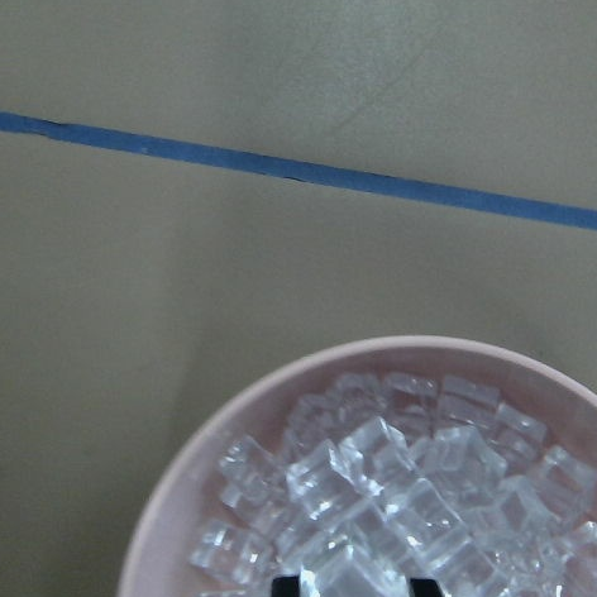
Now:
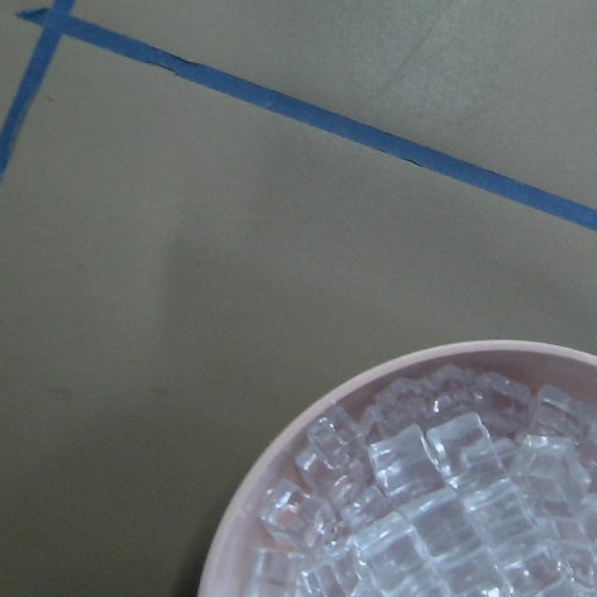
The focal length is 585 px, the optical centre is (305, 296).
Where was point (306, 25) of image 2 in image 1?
[168, 67]
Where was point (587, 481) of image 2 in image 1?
[502, 465]
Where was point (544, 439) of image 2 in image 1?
[456, 431]
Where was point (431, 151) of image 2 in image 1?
[312, 165]
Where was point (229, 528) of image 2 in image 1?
[128, 582]
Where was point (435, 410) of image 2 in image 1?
[342, 421]
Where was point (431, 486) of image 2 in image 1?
[352, 498]
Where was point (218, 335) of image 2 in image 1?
[134, 385]
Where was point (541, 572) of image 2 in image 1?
[476, 567]
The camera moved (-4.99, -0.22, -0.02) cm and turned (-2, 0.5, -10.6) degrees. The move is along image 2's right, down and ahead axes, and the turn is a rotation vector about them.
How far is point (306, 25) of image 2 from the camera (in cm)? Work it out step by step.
In image 1: (168, 67)
Lens distortion: small
With the camera's turn undone = (168, 67) rotated by (2, -0.5, 10.6) degrees = (208, 21)
Disparity in x = 208 - 306 = -98 px
Pixels from centre = 208 - 305 = -97 px
Depth = (focal length * move right - pixels from centre * move ahead) / disparity = (585 * (-4.99) - (-97) * (-0.02)) / (-98) = (-2919.15 - 1.94) / (-98) = -2921.09 / (-98) = 29.8 cm
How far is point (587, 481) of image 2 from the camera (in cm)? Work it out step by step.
In image 1: (502, 465)
Lens distortion: small
With the camera's turn undone = (502, 465) rotated by (2, -0.5, 10.6) degrees = (462, 475)
Disparity in x = 462 - 587 = -125 px
Pixels from centre = 462 - 305 = 157 px
Depth = (focal length * move right - pixels from centre * move ahead) / disparity = (585 * (-4.99) - 157 * (-0.02)) / (-125) = (-2919.15 - (-3.14)) / (-125) = -2916.01 / (-125) = 23.3 cm
